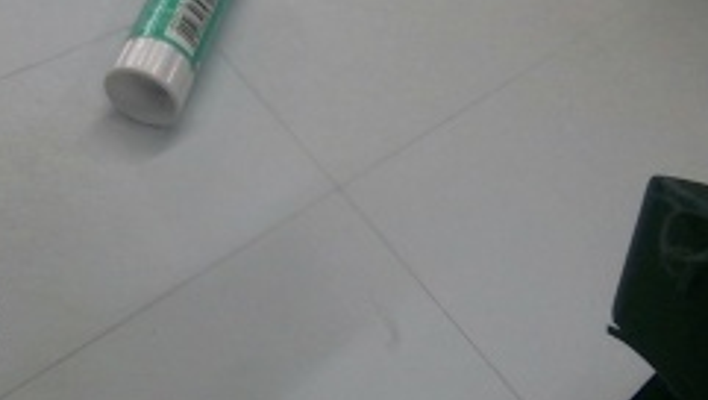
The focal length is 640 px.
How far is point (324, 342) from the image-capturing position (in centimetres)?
18.5

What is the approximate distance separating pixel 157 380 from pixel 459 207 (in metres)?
0.117

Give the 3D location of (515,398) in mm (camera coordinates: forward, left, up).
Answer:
(195, -48, -60)

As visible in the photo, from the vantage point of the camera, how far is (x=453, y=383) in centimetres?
19.2

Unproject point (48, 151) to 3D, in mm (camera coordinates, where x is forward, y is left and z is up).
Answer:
(189, 95, 15)

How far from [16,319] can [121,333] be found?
2.9 cm

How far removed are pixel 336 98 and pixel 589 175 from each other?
98mm

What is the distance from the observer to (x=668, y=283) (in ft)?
0.279

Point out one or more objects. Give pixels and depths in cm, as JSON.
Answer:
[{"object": "green-and-white glue stick", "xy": [183, 7], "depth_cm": 20.3}]

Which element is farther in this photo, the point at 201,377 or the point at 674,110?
the point at 674,110

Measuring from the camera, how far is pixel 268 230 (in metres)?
0.198

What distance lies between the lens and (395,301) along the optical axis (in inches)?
7.85

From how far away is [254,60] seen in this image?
232mm

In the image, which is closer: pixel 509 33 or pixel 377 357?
pixel 377 357

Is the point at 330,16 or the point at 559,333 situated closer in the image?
the point at 559,333

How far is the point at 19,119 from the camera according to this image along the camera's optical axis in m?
0.192

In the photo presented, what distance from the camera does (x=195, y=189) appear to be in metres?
0.198

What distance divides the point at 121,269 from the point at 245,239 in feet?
0.126
